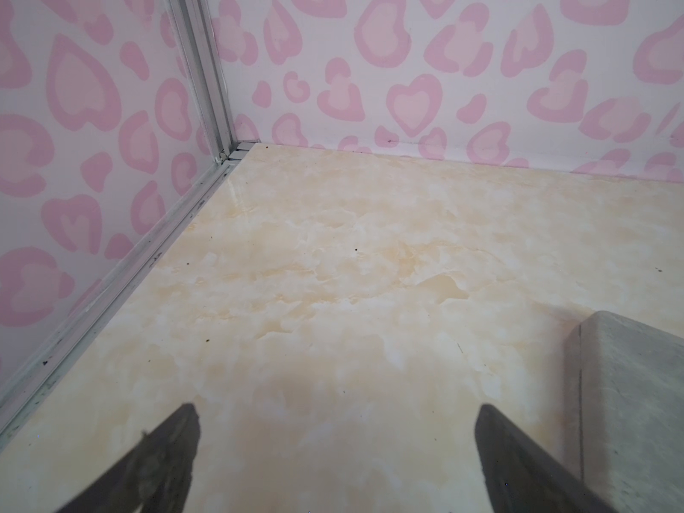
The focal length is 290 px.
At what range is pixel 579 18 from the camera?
31.9 cm

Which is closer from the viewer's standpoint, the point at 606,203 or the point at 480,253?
the point at 480,253

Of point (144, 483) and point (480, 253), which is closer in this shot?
point (144, 483)

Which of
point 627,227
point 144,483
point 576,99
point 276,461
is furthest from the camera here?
point 576,99

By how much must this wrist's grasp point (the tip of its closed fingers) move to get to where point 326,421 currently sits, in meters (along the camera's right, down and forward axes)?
(-0.006, 0.046, 0.086)

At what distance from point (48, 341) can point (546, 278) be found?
460 millimetres

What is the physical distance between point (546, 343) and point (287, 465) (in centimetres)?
19.7

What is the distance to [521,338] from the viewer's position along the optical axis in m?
0.219

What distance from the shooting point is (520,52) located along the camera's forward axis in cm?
34.5

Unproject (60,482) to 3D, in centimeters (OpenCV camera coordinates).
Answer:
(-15.7, 11.7, 15.5)

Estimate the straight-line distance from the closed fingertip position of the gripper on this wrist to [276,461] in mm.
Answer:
99

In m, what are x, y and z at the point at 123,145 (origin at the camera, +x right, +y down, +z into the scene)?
(-0.242, -0.115, 0.311)

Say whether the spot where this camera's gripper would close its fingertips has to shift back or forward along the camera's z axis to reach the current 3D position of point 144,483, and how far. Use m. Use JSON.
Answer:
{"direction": "back", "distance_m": 0.026}

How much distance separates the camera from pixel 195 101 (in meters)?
0.411

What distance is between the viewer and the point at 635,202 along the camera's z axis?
0.342 meters

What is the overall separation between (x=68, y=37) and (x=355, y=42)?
294 millimetres

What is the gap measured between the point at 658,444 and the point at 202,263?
322mm

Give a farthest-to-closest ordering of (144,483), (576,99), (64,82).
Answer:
(576,99), (64,82), (144,483)

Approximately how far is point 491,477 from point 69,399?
24.5 cm

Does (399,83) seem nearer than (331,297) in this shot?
No

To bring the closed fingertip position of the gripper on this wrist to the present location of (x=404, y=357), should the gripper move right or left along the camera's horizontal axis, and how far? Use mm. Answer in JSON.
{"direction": "right", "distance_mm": 48}

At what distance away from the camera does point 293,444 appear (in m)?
0.171

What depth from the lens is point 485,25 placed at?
0.335 metres

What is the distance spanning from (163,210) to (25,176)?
0.152 m

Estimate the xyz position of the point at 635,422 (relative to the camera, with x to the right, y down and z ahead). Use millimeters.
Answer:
(149, 79, 151)

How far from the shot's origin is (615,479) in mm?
135

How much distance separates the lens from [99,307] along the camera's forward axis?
0.909 feet
